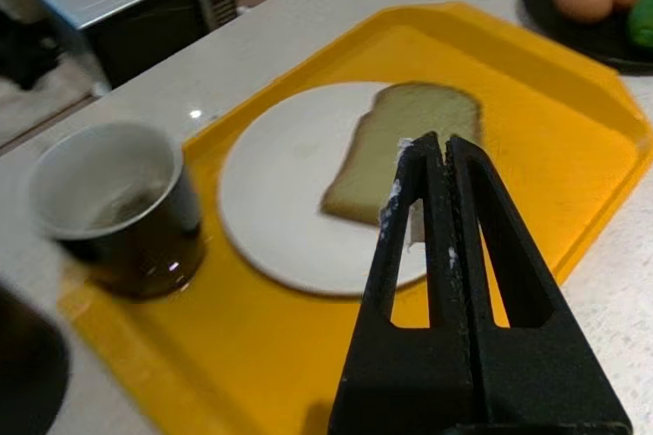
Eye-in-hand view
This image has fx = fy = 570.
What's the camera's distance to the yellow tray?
Looks like 36.4 cm.
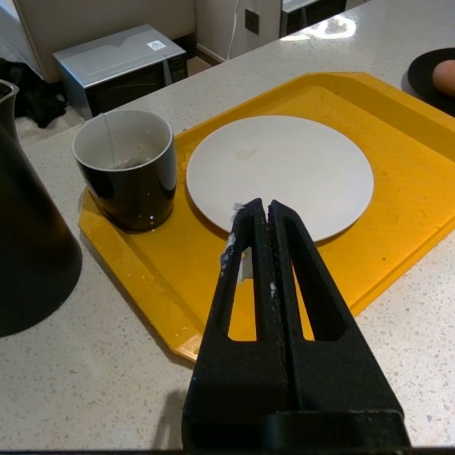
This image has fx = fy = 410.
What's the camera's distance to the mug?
Looks like 42.4 cm.
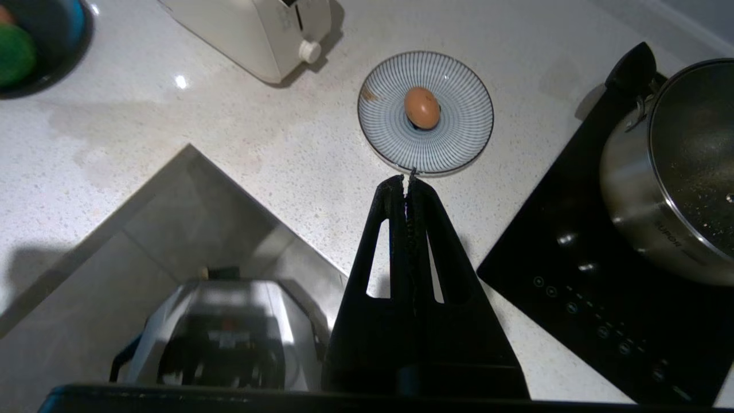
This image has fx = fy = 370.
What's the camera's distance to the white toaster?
Looks like 41.3 cm.
